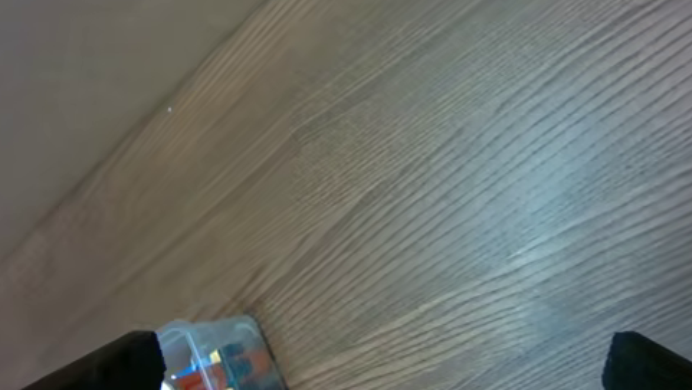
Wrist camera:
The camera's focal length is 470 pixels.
Estimate how far from the lens the container is. Report lengths in m.
About 0.474 metres.
